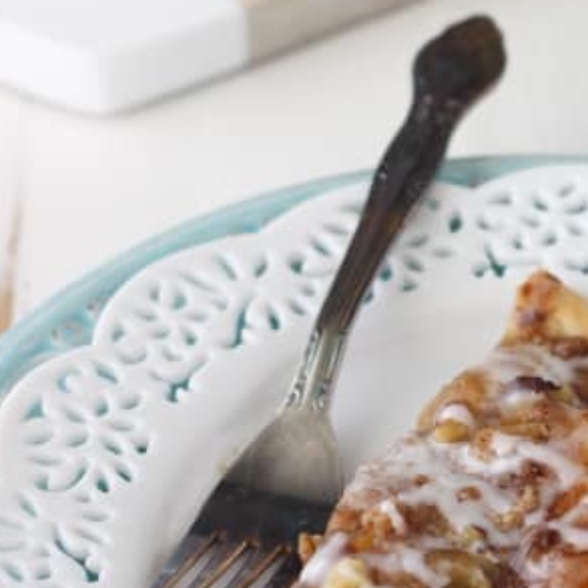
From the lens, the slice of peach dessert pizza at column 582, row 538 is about 61.9 centimeters away.
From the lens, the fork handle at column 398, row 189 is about 70.1 centimeters away.
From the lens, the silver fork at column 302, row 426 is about 65.4 centimeters away.
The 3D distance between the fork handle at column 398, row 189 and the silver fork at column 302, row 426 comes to 6.6 centimeters.
